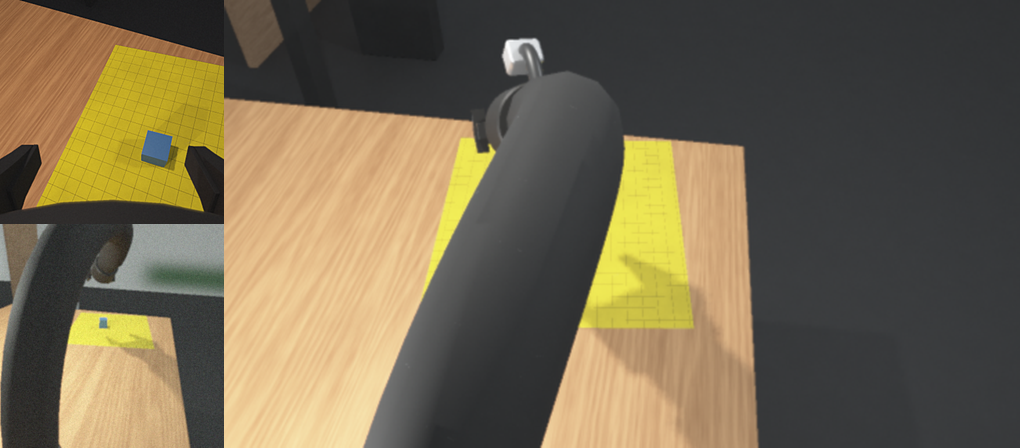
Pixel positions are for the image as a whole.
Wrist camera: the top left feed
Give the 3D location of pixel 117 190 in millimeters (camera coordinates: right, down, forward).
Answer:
(7, 106, 266)

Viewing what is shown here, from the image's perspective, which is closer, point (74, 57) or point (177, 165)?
point (177, 165)

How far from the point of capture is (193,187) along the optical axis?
0.26m

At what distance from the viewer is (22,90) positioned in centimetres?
36.4

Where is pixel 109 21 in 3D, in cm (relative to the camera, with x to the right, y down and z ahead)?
(-2.0, -67.8, 148.5)

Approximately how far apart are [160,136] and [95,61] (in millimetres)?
196

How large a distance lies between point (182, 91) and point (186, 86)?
0.01 m

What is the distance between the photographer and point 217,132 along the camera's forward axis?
0.28 metres

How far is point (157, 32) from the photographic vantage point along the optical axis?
1.38m

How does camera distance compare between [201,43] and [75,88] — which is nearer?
[75,88]

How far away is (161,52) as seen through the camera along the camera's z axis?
0.36m

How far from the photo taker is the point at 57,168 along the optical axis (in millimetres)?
290

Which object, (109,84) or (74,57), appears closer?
(109,84)

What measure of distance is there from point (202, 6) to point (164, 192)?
1586 millimetres

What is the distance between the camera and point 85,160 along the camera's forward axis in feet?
0.95

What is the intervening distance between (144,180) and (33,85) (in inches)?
10.13

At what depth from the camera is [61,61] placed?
0.38 metres
